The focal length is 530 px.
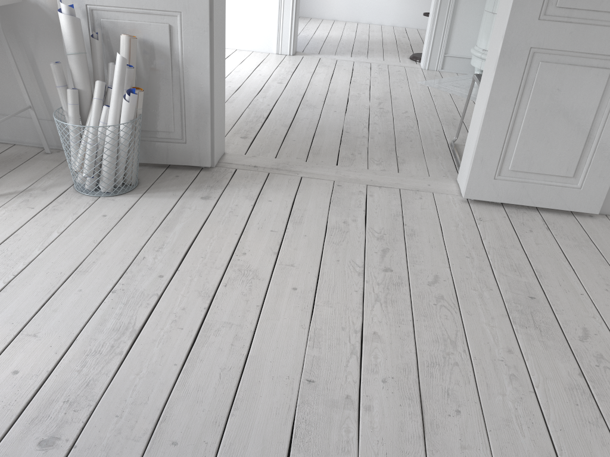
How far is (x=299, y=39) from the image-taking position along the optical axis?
6259 millimetres

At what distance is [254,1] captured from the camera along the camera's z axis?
524 cm

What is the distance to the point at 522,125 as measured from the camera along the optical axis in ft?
8.05

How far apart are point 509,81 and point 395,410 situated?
162 cm

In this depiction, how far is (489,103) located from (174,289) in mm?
1624

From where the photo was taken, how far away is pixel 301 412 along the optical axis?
4.69 ft

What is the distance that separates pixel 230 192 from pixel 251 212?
21 cm

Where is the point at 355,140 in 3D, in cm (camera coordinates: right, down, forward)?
(32, -55, 335)

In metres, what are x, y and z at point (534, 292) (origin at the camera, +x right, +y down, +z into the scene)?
(0.88, 0.25, 2.02)

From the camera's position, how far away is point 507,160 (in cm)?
255

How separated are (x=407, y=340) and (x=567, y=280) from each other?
2.74 feet

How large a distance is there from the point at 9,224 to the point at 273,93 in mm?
2438

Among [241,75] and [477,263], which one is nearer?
[477,263]

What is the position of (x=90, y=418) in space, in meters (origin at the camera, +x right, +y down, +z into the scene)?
(-0.55, 0.49, 1.36)

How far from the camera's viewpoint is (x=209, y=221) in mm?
2305

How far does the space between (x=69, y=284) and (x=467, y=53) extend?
4.61 m

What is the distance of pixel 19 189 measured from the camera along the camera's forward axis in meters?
2.42

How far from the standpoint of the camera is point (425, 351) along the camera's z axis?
1.68 m

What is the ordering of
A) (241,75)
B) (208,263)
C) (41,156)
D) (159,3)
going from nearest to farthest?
(208,263) → (159,3) → (41,156) → (241,75)

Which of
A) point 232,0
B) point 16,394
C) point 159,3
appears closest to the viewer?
point 16,394

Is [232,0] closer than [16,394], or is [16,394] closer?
[16,394]

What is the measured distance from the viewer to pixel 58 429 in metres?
1.33

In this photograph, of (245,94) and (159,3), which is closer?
(159,3)
